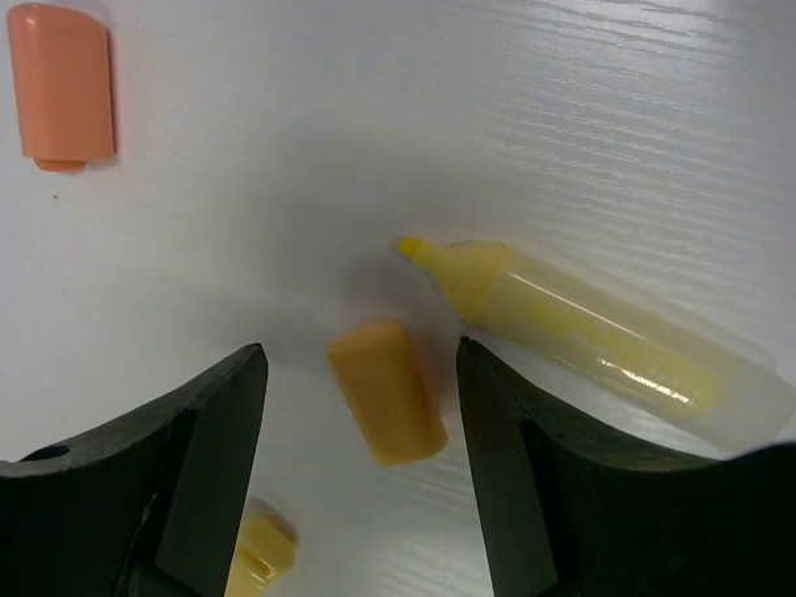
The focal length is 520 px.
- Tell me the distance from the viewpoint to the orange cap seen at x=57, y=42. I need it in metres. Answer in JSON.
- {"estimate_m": 0.138}
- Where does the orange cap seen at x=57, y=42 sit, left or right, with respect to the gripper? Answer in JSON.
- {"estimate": "left"}
